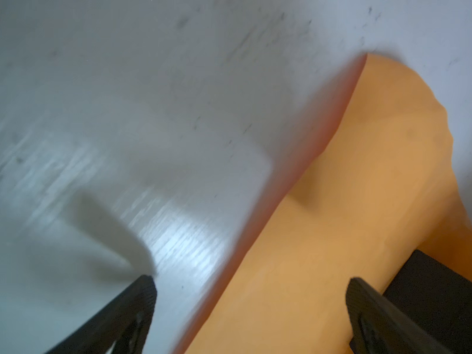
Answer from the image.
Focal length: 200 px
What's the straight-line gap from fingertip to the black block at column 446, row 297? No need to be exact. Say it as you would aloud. Twenty-one centimetres.
